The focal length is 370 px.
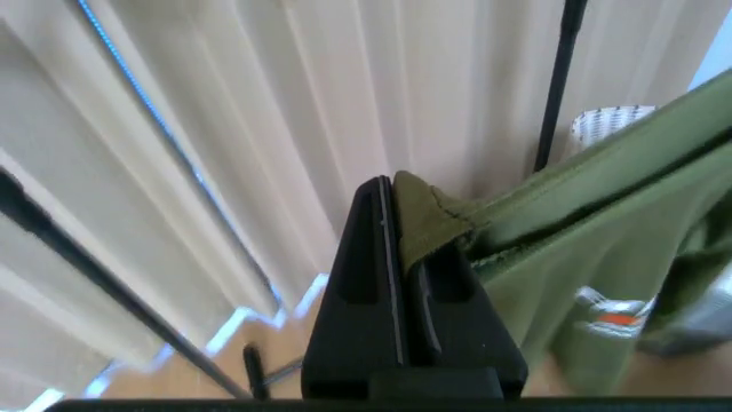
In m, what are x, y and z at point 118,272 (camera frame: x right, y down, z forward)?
(-0.504, 0.147, 0.770)

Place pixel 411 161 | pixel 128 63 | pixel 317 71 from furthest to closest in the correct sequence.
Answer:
pixel 411 161, pixel 317 71, pixel 128 63

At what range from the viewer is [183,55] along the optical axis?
0.601 metres

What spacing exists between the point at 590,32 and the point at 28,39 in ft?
3.426

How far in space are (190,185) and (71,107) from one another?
0.217 metres

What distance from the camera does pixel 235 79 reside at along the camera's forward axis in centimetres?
64.5

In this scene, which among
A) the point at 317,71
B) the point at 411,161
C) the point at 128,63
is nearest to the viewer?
the point at 128,63

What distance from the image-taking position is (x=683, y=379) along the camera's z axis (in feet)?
2.684

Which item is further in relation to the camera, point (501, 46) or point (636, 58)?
point (636, 58)

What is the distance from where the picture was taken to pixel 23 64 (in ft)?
1.784

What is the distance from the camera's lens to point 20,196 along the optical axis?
36.9cm

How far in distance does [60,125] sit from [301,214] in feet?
1.567

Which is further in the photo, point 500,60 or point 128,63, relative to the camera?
point 500,60

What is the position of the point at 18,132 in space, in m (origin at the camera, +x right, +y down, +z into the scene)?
(-0.514, -0.104, 0.561)

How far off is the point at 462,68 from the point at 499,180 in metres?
0.400

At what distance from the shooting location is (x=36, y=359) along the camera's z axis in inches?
35.86

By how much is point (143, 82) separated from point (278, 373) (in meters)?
0.759

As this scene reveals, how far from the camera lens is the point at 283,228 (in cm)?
92.8

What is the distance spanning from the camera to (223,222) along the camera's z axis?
80.1 cm

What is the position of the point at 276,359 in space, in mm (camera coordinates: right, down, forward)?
(-236, 435, 1027)

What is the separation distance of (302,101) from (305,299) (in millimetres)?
624

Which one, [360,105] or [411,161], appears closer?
[360,105]

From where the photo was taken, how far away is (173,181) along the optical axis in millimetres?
703
